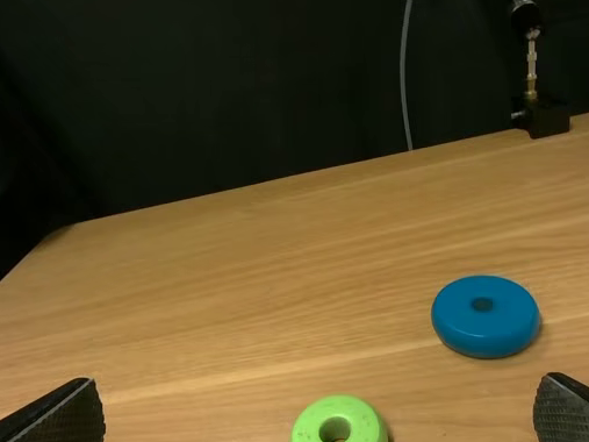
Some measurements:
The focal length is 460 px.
Which one is more distant from the lens: point <419, 237> or point <129, 166>? -> Point <129, 166>.
Which has more distance from the camera: point <331, 426> or point <98, 57>? -> Point <98, 57>.
Looking at this photo, is point <302, 247> farther from the camera than point <245, 0>? -> No.
How far away from the viewer does point <483, 232> sit? -> 39.4 cm.
If I drew a straight line from point <129, 166> to point <483, 232>, how long would it be? -> 54.0 cm.
Kindly provide the distance between point <419, 237> and point <331, 426>. -> 21.7 cm.
